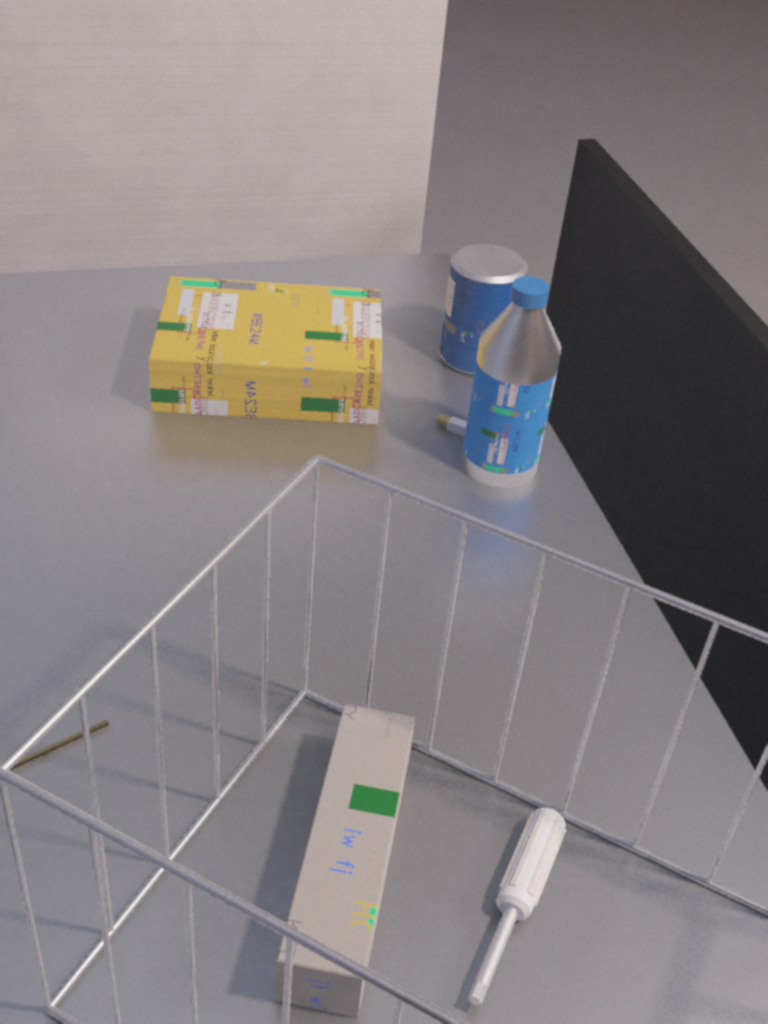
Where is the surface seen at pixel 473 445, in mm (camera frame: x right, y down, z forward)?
(78, -58, 1020)

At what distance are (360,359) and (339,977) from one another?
0.583 meters

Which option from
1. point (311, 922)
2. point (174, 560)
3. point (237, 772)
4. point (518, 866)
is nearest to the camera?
point (311, 922)

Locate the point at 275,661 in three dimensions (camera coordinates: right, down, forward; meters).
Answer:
(-0.079, 0.109, 0.853)

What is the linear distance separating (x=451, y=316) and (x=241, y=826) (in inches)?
22.67

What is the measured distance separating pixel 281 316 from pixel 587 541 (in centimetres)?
36.3

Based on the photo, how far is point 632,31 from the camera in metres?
4.033

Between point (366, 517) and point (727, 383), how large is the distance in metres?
0.357

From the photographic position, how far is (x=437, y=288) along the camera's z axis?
129.4 cm

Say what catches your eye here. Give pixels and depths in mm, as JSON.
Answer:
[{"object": "box", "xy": [268, 351], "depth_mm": 1062}]

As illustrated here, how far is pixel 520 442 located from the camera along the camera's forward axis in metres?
1.001

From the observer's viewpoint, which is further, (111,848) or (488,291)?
(488,291)

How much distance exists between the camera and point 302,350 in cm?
106.8

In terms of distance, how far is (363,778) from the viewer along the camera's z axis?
28.55 inches

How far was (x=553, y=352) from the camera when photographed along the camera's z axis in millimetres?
960

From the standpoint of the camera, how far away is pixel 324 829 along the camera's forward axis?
27.34 inches

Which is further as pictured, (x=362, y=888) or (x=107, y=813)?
(x=107, y=813)

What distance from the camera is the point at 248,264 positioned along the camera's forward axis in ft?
4.271
